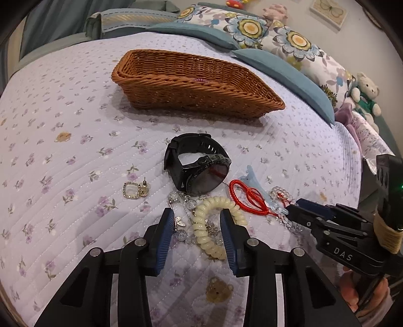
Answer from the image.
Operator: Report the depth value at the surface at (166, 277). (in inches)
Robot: roughly 3.7 inches
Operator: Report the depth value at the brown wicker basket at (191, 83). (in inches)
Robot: roughly 6.7 inches
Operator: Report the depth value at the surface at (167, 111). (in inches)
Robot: roughly 8.6 inches
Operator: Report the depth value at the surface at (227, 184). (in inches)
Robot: roughly 6.6 inches
